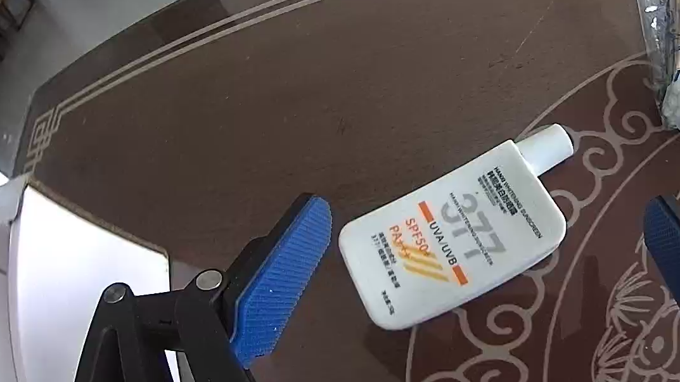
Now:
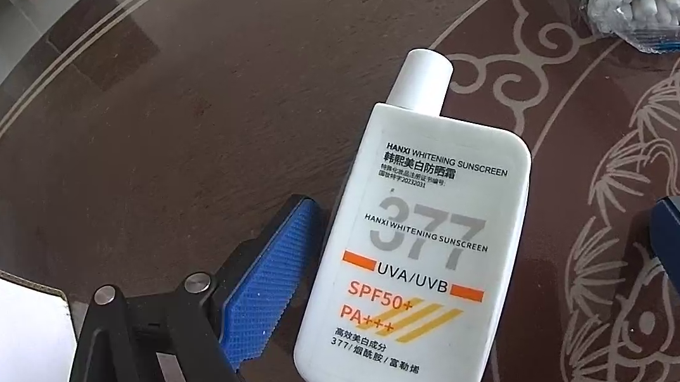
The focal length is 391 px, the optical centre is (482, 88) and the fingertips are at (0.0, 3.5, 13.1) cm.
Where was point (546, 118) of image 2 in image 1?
[617, 186]
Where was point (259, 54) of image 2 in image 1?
[395, 91]
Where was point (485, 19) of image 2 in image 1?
[584, 100]
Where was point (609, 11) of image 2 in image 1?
[678, 112]
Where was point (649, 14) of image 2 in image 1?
out of view
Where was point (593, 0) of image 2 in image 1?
[667, 101]
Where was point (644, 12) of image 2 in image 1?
out of view
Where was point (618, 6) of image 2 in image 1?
out of view
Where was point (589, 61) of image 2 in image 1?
[656, 145]
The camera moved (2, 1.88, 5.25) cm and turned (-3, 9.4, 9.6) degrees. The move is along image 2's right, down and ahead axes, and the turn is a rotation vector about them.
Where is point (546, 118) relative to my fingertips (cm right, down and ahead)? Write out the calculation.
Same point in image 1: (617, 186)
Lens distortion: too large to triangulate
Estimated depth ≈ 14.8 cm
Right of the camera = (x - centre x) × depth / focal length = (546 - 482) × 14.8 / 391 = 2.4 cm
Down from the camera = (y - centre y) × depth / focal length = (118 - 88) × 14.8 / 391 = 1.1 cm
From the fingertips = (right, down, depth) - fingertips = (2.4, 1.1, 14.8) - (0.0, 3.5, 13.1) = (2.4, -2.4, 1.7) cm
Between the fingers? no
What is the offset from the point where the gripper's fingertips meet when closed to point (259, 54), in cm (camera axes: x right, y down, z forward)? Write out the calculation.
Same point in image 1: (395, 91)
Lens distortion: too large to triangulate
Estimated depth ≈ 16.5 cm
Right of the camera ≈ -10.7 cm
Down from the camera ≈ -1.6 cm
From the fingertips = (right, down, depth) - fingertips = (-10.7, -1.6, 16.5) - (0.0, 3.5, 13.1) = (-10.7, -5.1, 3.4) cm
Between the fingers? no
